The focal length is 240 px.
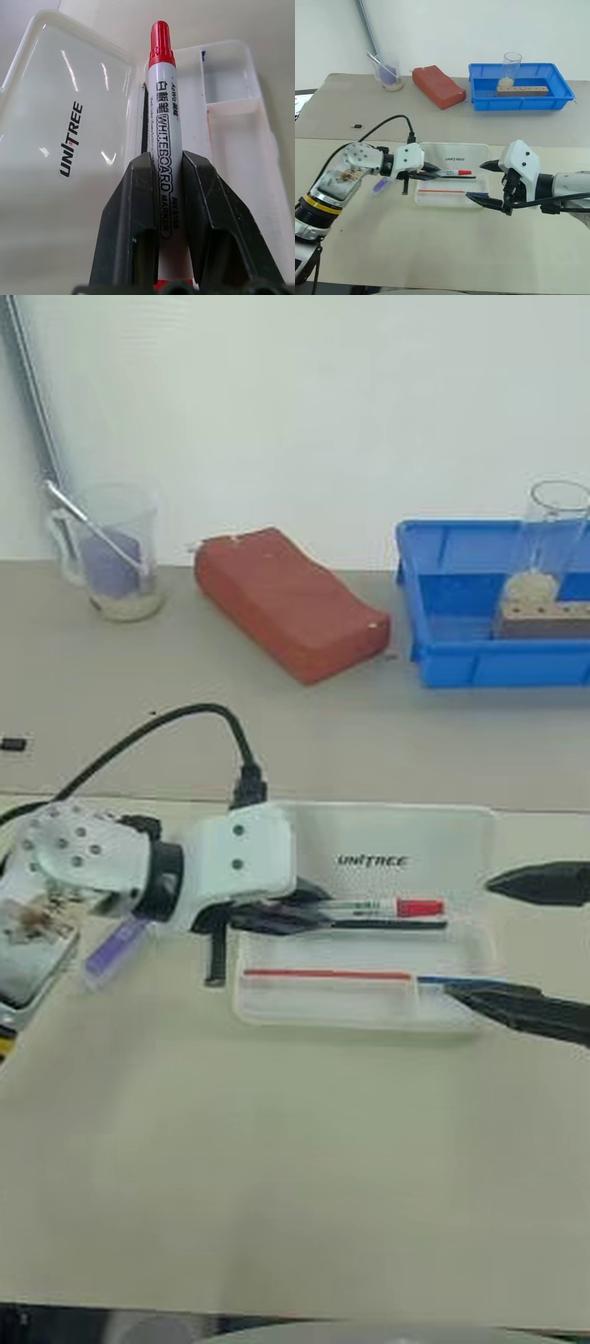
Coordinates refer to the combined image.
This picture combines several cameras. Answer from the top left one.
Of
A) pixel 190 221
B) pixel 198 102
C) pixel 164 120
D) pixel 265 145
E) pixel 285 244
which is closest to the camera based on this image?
pixel 190 221

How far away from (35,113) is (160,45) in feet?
0.275

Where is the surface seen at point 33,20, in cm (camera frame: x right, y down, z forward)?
(-7.7, -8.6, 16.1)

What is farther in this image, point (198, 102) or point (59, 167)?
point (198, 102)

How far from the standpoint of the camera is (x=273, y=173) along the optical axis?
150 millimetres

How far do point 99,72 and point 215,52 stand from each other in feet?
0.321

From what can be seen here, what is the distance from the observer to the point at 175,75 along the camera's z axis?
0.360ft

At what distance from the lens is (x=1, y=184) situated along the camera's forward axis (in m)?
0.119

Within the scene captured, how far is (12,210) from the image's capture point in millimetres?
118

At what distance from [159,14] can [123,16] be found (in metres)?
0.044

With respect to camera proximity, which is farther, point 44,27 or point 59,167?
point 44,27

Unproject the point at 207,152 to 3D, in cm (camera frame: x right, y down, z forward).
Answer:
(4.1, 0.4, 16.6)

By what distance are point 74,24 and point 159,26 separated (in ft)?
0.301

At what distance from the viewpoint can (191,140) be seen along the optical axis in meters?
0.176

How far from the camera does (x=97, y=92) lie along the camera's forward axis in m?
0.178

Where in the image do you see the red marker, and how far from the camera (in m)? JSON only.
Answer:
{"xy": [161, 129], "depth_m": 0.096}

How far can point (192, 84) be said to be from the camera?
0.199 metres

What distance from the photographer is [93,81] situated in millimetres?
179
